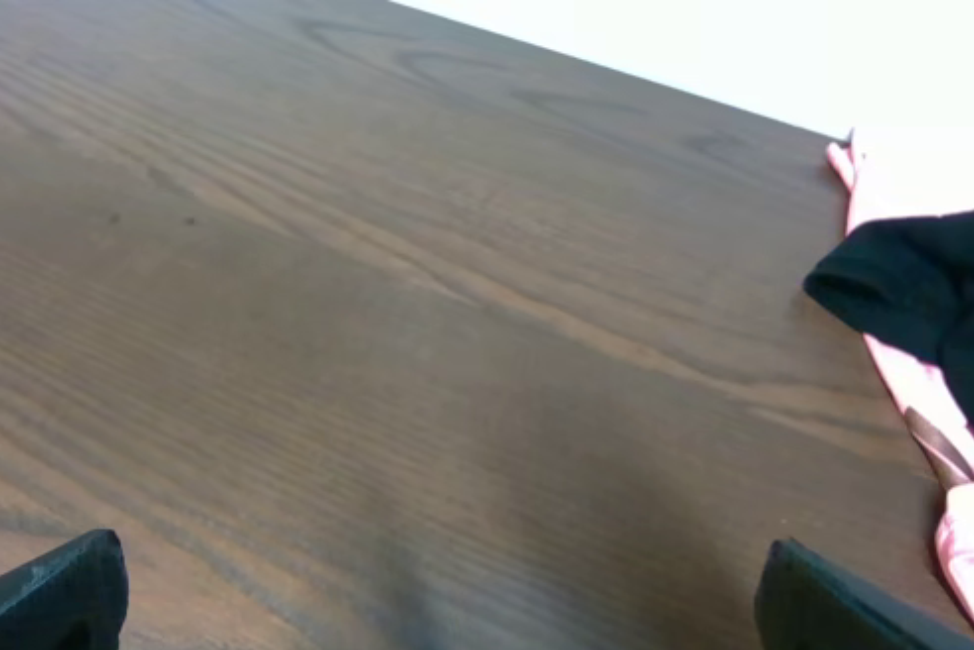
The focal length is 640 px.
- How much more forward travel do the fingers need to be level with the black T-shirt @ 955,284?
- 255 millimeters.
- Left or right: which way must the jaws travel to line up with the black T-shirt @ 955,284?
- Right.
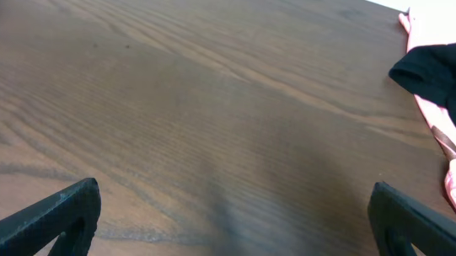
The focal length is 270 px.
- How much more forward travel do the fingers need to be level with the black T-shirt @ 453,73?
- 255 millimeters.
- Left or right: which way must the jaws travel to line up with the black T-shirt @ 453,73?
- Right.
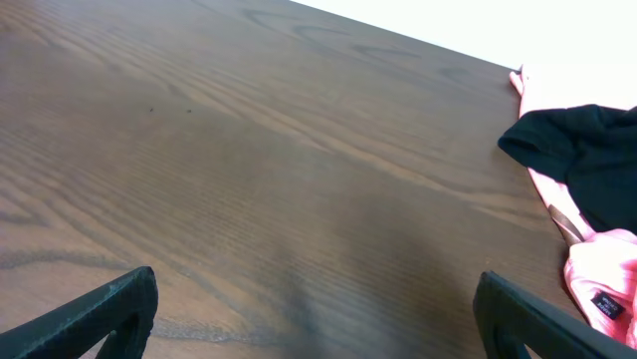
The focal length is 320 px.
- How much more forward travel do the fingers need to be level with the garment @ 573,143?
- 255 millimeters.
- Left or right: which way must the jaws travel to line up with the garment @ 573,143?
- Right.
